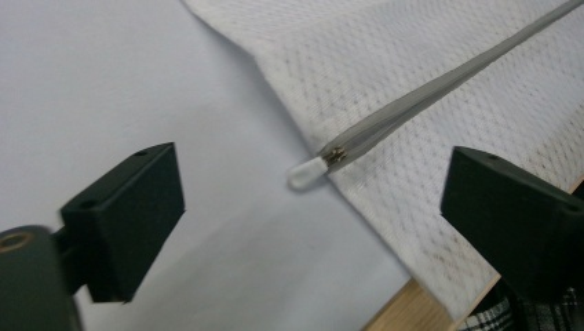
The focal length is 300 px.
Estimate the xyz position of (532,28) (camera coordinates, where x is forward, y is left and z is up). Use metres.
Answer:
(0.222, -0.180, 0.103)

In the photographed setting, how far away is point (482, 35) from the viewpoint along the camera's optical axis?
0.21 metres

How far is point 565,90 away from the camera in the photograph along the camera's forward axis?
0.20 m

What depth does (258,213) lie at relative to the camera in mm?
140

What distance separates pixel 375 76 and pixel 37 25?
8.01 inches

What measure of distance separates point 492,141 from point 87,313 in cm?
21.6

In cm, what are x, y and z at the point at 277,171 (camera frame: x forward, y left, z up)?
(15.0, 0.7, -0.3)

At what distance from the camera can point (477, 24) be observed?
218mm

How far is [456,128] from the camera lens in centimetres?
17.5

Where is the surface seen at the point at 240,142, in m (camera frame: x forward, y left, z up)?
(0.155, 0.027, 0.012)

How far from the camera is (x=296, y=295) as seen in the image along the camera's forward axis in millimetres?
125

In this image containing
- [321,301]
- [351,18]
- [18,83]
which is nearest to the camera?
[321,301]

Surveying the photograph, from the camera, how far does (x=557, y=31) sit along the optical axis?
22.4 cm

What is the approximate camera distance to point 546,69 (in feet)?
0.67

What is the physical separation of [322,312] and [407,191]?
7.3cm

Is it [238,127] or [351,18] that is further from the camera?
[351,18]

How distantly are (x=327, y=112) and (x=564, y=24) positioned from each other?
21.2 cm

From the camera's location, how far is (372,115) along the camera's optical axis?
0.560 ft

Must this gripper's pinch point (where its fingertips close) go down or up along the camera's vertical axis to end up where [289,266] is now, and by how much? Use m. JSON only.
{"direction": "down", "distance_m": 0.042}

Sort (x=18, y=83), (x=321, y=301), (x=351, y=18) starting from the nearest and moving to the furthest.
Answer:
(x=321, y=301)
(x=18, y=83)
(x=351, y=18)

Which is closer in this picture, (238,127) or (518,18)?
(238,127)

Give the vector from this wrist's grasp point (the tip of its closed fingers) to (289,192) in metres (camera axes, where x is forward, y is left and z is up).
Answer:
(0.034, 0.011, -0.011)

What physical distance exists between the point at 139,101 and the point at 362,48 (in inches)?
5.48

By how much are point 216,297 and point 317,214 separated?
0.06 metres

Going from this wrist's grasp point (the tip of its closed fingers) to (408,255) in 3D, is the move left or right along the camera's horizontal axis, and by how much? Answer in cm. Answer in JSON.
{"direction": "right", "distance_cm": 4.4}

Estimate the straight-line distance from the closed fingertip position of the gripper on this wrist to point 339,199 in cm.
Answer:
4.1
